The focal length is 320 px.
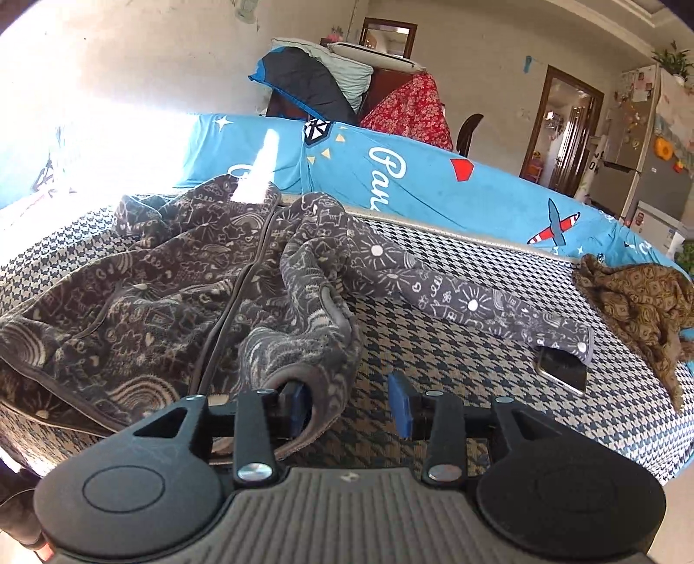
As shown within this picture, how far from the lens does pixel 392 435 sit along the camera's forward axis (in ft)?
0.823

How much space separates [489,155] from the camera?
3417 millimetres

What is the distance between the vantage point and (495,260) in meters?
0.598

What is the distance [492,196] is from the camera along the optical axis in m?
0.675

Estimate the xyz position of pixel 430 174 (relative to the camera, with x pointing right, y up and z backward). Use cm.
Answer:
(17.8, 27.6, -64.9)

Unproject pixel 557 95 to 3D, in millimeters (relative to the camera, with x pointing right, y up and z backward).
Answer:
(2687, 2650, -2869)

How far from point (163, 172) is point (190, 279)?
411mm

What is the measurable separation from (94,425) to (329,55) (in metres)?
1.590

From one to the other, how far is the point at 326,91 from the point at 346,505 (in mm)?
1562

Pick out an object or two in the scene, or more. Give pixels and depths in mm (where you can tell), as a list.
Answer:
- zip-front jacket (181, 304): 285 mm
- brown patterned garment (637, 304)
- dark flat phone (562, 371): 336 mm
- black-and-white houndstooth bed cover (455, 346): 361 mm

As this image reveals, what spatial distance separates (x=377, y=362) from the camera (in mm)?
318

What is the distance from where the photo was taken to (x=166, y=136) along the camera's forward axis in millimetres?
566

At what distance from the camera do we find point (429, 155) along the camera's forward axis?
641 mm

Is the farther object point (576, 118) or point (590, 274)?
point (576, 118)

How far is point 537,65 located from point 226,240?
4373 millimetres

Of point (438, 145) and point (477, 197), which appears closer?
point (477, 197)

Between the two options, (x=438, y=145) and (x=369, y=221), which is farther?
(x=438, y=145)

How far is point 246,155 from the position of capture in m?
0.603
